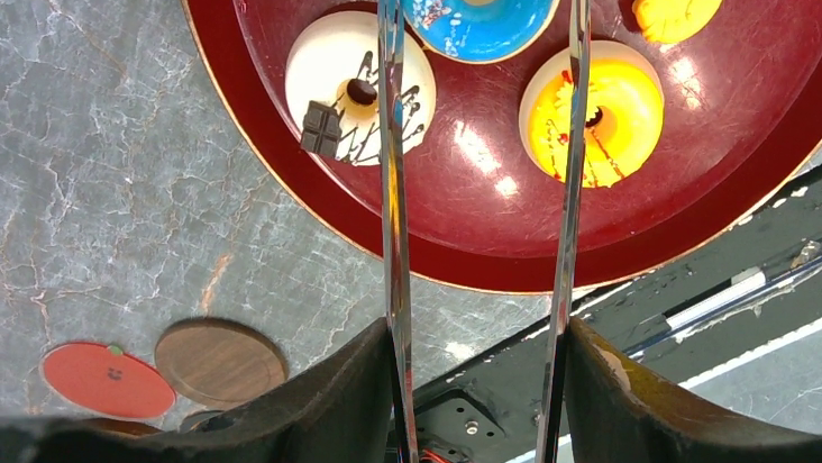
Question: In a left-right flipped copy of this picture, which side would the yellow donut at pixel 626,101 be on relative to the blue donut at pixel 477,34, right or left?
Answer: left

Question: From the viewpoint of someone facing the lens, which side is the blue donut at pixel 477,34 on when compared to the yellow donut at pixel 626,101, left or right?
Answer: right

